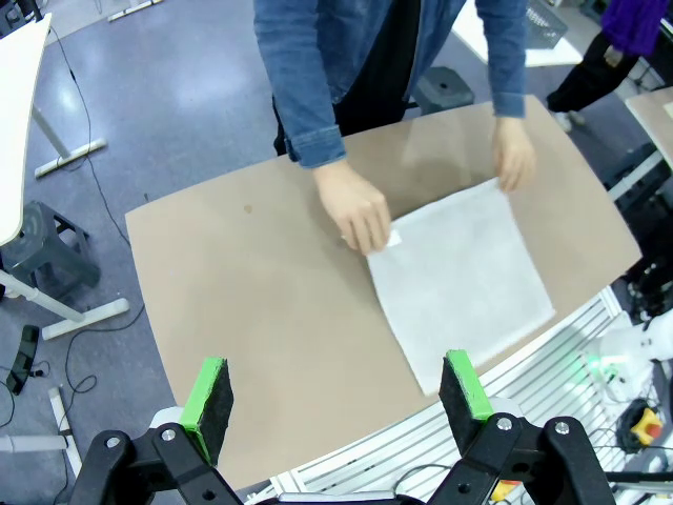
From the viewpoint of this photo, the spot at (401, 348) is 0.7 meters away.
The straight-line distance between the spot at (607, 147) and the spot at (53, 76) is 4.1 meters.
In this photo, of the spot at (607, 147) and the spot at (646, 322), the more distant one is the spot at (607, 147).
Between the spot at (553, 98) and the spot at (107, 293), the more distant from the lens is the spot at (553, 98).
